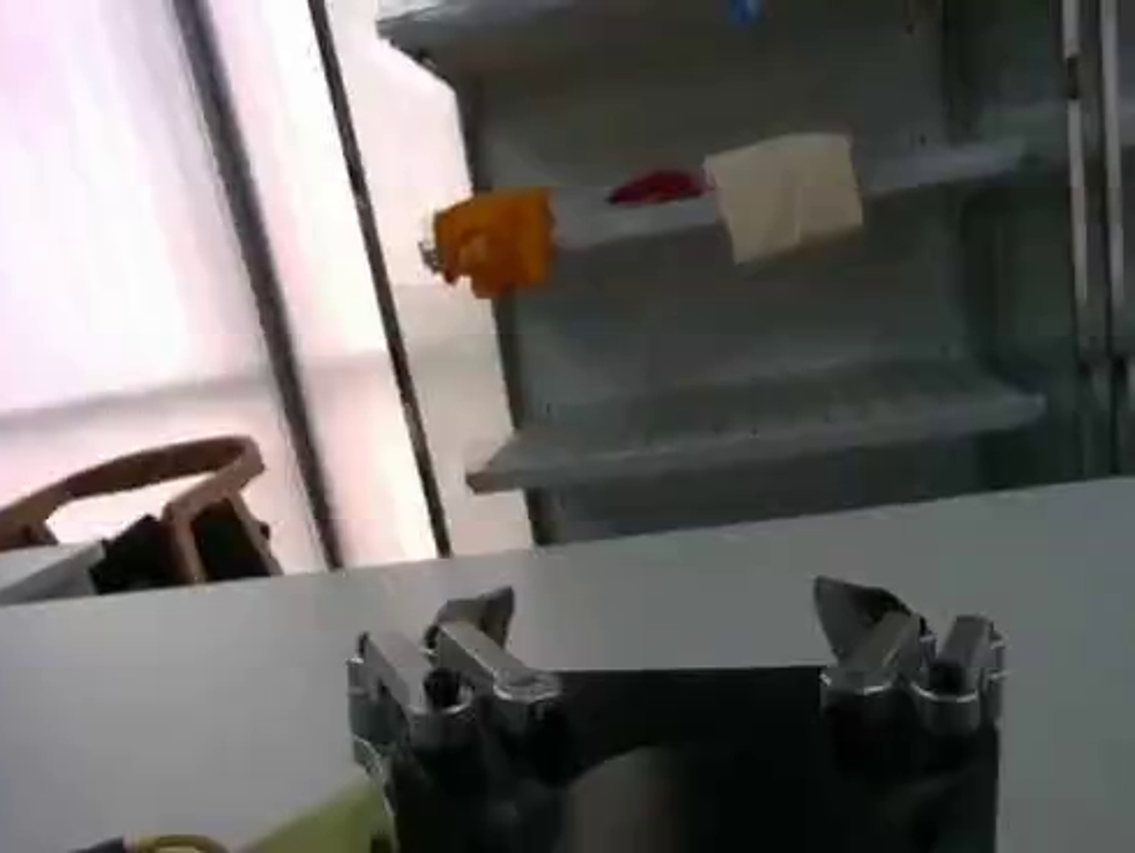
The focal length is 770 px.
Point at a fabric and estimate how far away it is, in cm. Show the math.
Pixel: (788, 193)
Edges: (721, 211), (853, 175)
Span in the image = √((853 - 721)² + (211 - 175)²) = 137 px
True span ≈ 18.8 cm
Depth = focal length × true span / span in the image = 770 × 18.8 / 137 = 105.7 cm
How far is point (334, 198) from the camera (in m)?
1.798
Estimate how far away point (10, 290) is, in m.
2.008
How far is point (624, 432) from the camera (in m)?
1.329
